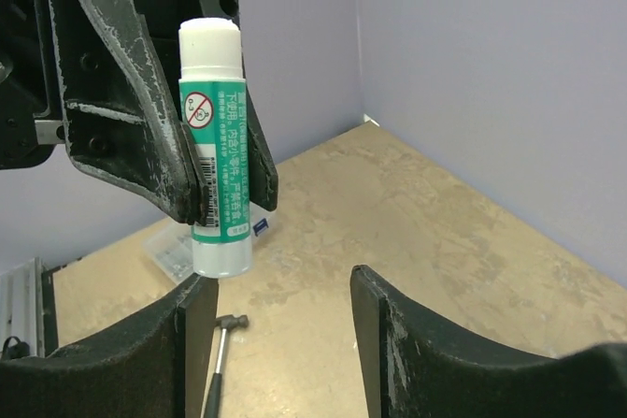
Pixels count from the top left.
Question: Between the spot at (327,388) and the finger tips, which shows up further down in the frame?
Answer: the spot at (327,388)

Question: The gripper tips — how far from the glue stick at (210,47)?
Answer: ~0.087 meters

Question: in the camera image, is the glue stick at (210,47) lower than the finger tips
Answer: no

